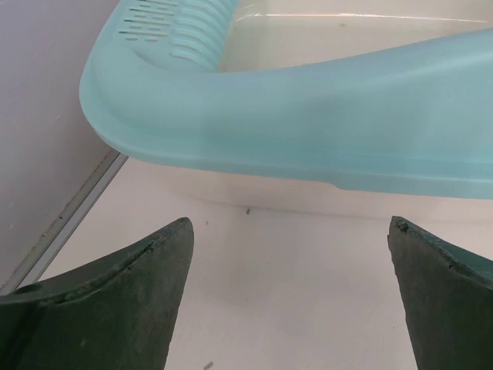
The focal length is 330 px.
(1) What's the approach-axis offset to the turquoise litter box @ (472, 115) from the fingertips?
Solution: about 4.2 centimeters
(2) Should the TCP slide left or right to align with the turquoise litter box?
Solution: right
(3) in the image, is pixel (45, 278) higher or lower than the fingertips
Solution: lower
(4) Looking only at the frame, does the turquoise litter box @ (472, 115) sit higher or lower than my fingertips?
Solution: higher
